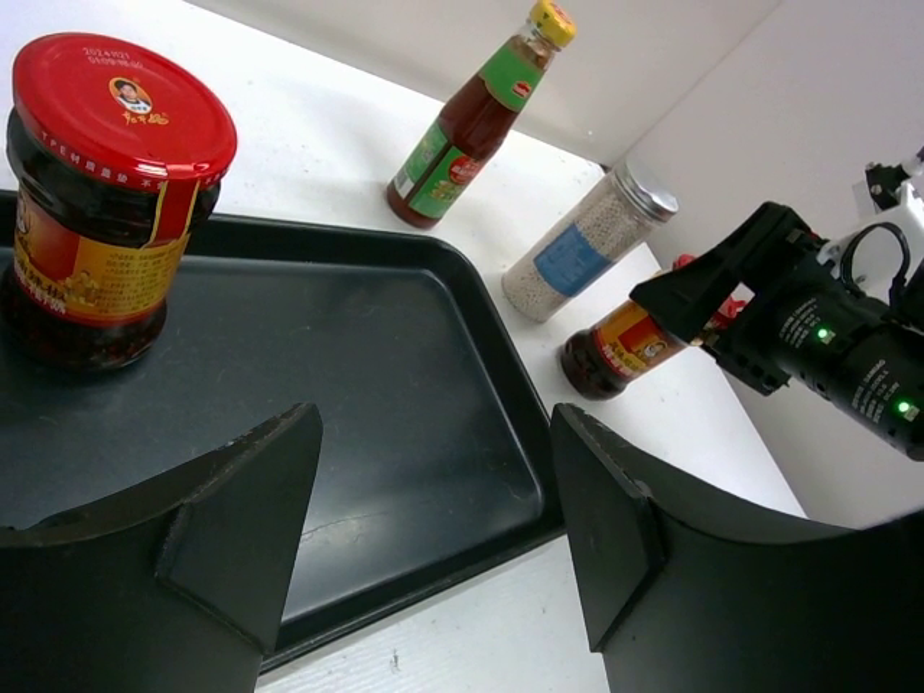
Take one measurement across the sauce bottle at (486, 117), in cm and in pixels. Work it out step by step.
Physical size ≈ 4.6 cm
Opposite edges: (455, 95), (507, 131)
Size in the image = √((507 - 455)² + (131 - 95)²) = 63 px
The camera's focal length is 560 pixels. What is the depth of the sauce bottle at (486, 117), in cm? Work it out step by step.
Distance from the camera = focal length × physical size / size in the image = 560 × 4.6 / 63 = 40.9 cm
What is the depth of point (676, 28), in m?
0.70
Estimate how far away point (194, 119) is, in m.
0.20
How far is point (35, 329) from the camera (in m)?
0.23
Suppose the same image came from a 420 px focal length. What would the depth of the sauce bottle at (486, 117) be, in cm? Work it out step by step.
Distance from the camera = focal length × physical size / size in the image = 420 × 4.6 / 63 = 30.7 cm
